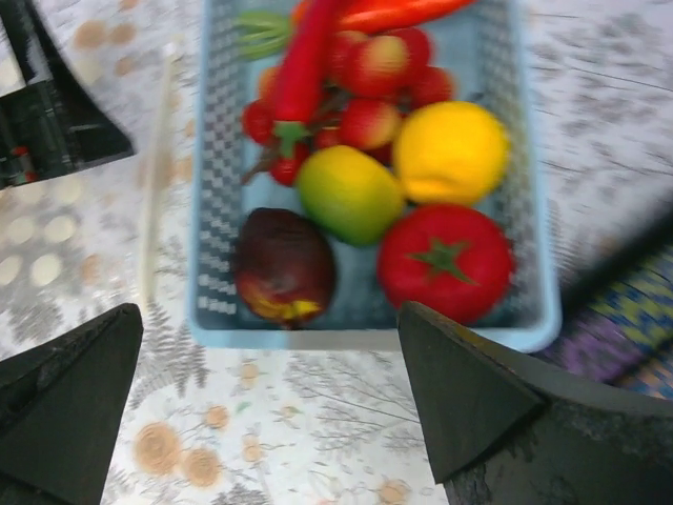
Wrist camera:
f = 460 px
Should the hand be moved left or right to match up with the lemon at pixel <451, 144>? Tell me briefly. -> Right for the lemon at pixel <451, 144>.
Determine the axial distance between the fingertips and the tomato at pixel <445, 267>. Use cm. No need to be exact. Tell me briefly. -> That'd be 9 cm.
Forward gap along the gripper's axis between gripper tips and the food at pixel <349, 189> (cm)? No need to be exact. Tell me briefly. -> Something like 14 cm.
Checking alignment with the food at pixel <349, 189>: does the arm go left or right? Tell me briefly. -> Looks like right.
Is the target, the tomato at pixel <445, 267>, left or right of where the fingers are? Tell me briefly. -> Right, judging by the image.
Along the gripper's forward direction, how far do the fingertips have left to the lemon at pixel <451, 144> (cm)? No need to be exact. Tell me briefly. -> Estimated 15 cm.
